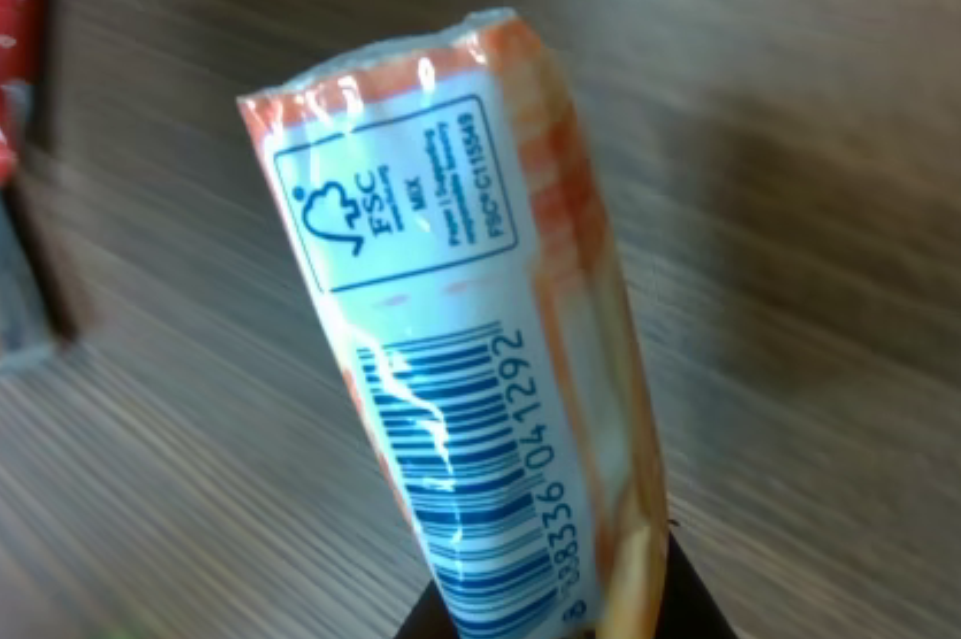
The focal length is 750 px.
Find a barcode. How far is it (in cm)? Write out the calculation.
Pixel: (472, 481)
Edge pixels: (410, 505), (536, 471)
Size in the image = sqrt((536 - 410)^2 + (505 - 471)^2) = 131 px
Physical size ≈ 1.0 cm
Depth = focal length * physical size / size in the image = 750 * 1.0 / 131 = 5.7 cm
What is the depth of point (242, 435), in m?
0.21
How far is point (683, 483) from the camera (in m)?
0.14
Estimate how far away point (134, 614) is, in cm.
27.0
